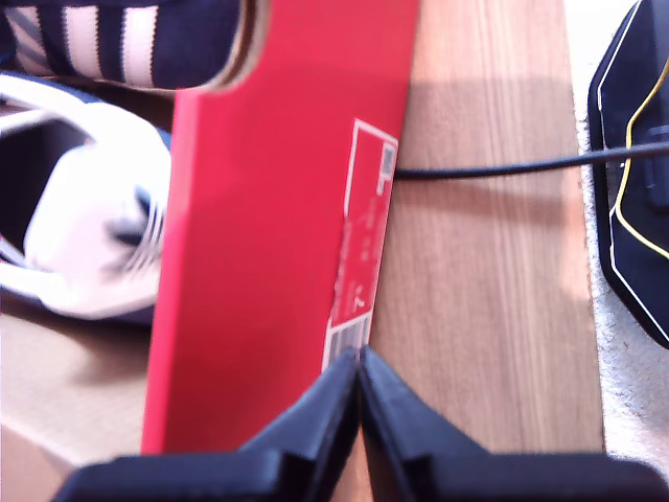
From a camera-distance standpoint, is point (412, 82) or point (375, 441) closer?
point (375, 441)

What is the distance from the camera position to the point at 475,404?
0.19 meters

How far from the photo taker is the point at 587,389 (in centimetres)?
17.2

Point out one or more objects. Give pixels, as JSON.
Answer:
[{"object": "shoebox", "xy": [273, 230]}]

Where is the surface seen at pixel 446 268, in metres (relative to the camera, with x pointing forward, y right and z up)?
(0.190, 0.040, -0.003)

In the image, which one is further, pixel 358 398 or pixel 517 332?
pixel 517 332

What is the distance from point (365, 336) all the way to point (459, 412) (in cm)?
4.9

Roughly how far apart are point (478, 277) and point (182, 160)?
124mm

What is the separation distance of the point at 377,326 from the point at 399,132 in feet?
0.27

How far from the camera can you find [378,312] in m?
0.20

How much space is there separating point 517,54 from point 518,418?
13.6 centimetres

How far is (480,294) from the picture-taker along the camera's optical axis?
18.5 cm

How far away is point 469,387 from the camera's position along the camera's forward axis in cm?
19.0

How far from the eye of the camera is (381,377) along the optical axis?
0.11m

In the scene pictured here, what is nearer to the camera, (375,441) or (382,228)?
(375,441)

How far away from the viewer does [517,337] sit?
0.592 feet

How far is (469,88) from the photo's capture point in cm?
18.2

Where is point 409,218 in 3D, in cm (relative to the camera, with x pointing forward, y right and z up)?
(19.5, 2.6, 1.8)
